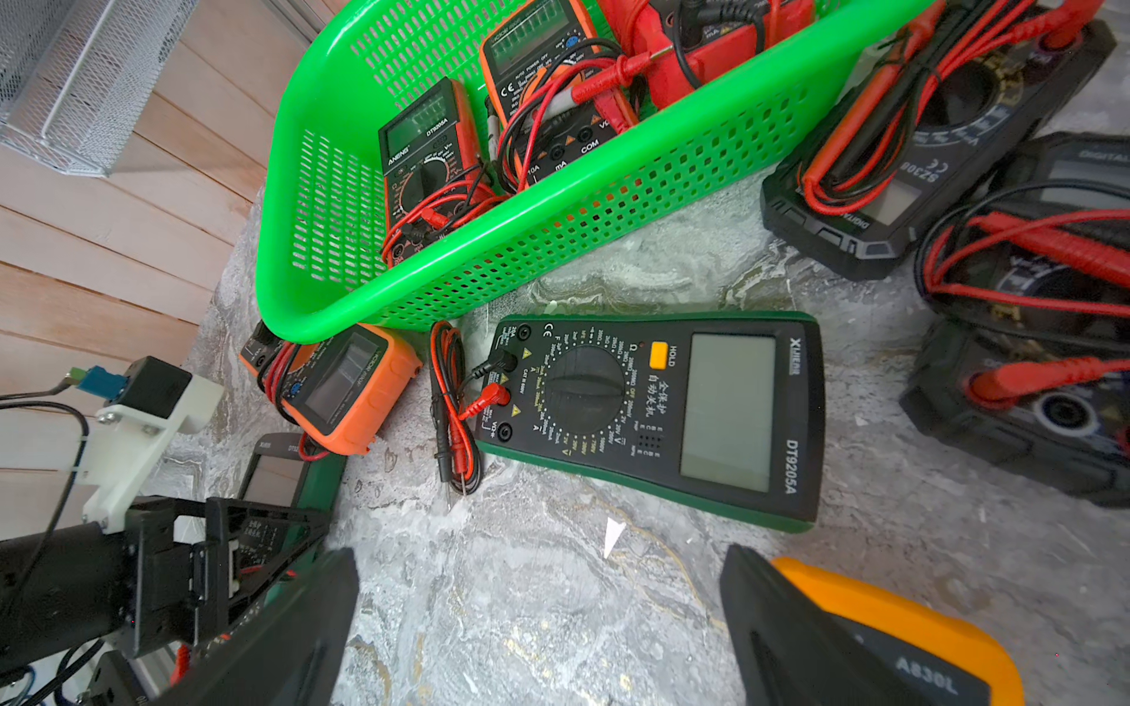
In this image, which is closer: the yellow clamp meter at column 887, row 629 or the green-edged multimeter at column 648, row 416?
the yellow clamp meter

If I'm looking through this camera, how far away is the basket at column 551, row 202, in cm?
16.6 cm

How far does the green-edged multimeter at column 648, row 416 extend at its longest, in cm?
16.3 cm

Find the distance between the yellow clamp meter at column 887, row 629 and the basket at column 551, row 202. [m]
0.186 m

